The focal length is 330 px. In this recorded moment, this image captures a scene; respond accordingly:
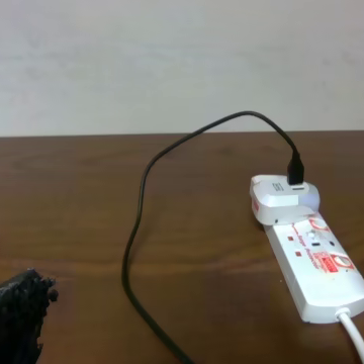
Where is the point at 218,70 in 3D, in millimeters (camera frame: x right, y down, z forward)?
(63, -191, 556)

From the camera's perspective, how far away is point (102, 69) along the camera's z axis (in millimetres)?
548

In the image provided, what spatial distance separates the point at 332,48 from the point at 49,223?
1.703ft

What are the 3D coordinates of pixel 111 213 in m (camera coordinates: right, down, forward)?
(-0.085, 0.039, 0.408)

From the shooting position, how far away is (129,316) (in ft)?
0.928

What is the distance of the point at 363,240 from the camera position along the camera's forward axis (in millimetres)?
357

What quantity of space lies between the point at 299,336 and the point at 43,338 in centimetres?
20.7

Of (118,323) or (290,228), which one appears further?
(290,228)

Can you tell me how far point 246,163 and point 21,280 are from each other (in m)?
0.451

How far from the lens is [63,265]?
0.336 m

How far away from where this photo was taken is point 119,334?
270 millimetres

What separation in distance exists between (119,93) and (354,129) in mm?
449

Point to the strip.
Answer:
(316, 265)

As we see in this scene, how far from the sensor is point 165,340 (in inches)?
10.35

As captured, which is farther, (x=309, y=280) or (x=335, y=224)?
(x=335, y=224)

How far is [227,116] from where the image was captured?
59.4cm

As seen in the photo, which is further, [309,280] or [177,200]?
[177,200]

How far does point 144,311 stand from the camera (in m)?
0.287
